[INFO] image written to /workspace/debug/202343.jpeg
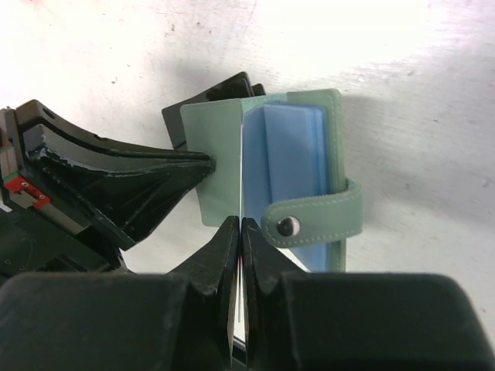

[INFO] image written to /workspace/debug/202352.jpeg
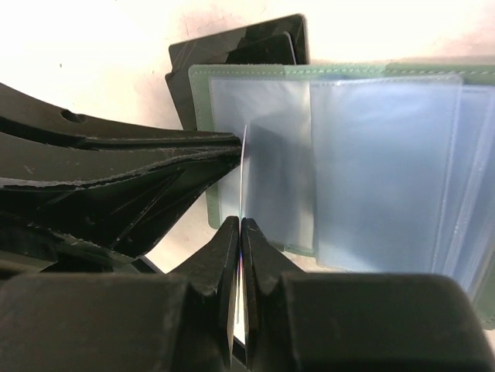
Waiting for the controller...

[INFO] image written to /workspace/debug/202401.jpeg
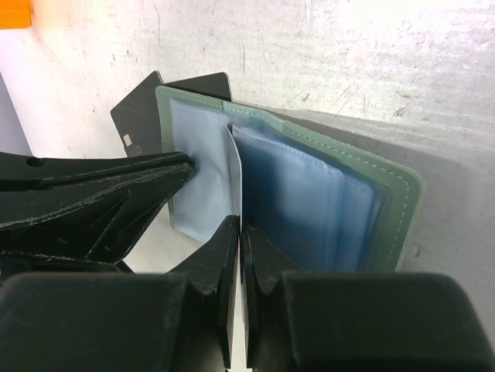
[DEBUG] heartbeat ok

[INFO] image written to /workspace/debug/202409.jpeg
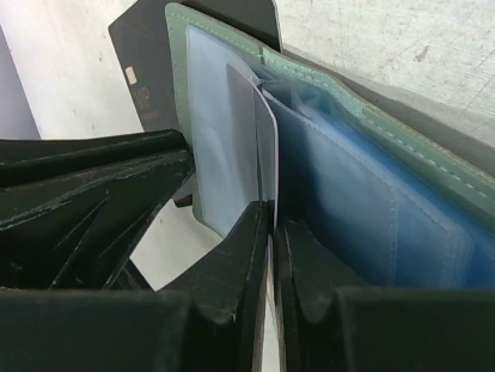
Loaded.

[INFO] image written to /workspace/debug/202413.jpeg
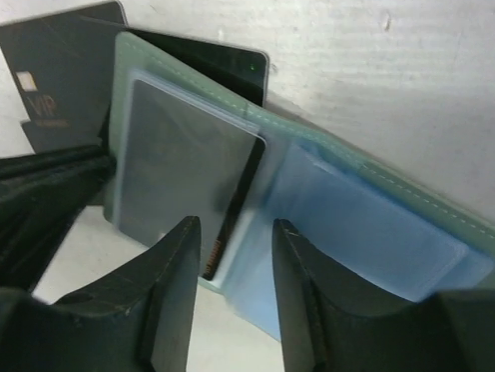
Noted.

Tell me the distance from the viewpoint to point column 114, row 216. From where the picture was taken, point column 114, row 216 is about 19.5 centimeters away.
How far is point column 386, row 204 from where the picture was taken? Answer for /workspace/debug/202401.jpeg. In camera coordinates, point column 386, row 204 has a depth of 10.8 centimeters.
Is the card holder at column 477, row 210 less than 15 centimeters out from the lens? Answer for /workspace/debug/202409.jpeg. yes
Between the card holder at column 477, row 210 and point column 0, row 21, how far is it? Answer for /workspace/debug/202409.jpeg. From point column 0, row 21 to the card holder at column 477, row 210 it is 65.8 centimeters.
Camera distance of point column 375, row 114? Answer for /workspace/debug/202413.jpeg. The distance between the camera and point column 375, row 114 comes out to 12.2 centimeters.
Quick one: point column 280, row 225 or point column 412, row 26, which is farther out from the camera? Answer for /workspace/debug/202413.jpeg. Looking at point column 412, row 26 and point column 280, row 225, the one further back is point column 280, row 225.
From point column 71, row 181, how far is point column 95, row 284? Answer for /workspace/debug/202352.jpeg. distance from point column 71, row 181 to point column 95, row 284 is roughly 8.3 centimeters
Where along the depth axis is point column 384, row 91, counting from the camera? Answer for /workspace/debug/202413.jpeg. The estimated depth of point column 384, row 91 from the camera is 11.7 centimeters.
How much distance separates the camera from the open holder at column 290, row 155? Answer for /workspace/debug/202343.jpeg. The camera sees the open holder at column 290, row 155 at a depth of 16.1 centimeters.
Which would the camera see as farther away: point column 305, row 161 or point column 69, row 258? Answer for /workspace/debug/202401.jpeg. When point column 305, row 161 and point column 69, row 258 are compared by camera distance, the farther is point column 69, row 258.
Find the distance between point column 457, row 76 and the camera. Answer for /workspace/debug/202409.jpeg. The z-distance from the camera to point column 457, row 76 is 8.8 centimeters.
